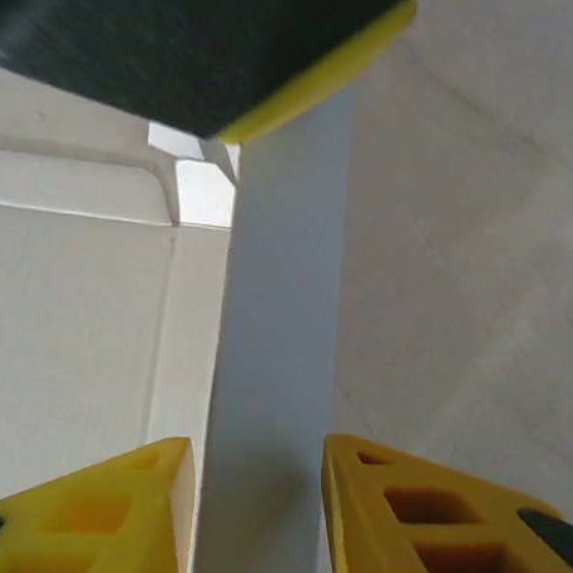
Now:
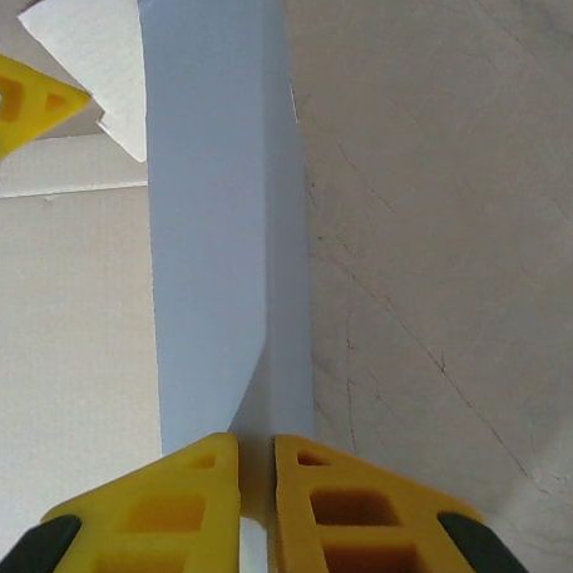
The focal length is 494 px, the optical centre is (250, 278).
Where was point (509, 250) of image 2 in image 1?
[369, 243]
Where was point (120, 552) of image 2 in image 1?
on the gripper
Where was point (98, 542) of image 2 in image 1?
on the gripper
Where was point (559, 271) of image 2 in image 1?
[406, 264]
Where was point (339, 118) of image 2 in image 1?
hidden
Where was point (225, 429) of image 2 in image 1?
moved
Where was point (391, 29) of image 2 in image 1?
hidden
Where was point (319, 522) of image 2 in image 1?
on the gripper
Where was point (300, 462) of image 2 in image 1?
on the gripper
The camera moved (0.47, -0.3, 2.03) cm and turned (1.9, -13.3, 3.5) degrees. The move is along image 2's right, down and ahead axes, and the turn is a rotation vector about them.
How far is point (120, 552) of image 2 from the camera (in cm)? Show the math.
Same point in image 1: it moves with the camera, so can't triangulate
Estimated depth ≈ 5.8 cm
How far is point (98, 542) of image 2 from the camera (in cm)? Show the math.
Same point in image 1: it moves with the camera, so can't triangulate
Estimated depth ≈ 5.8 cm
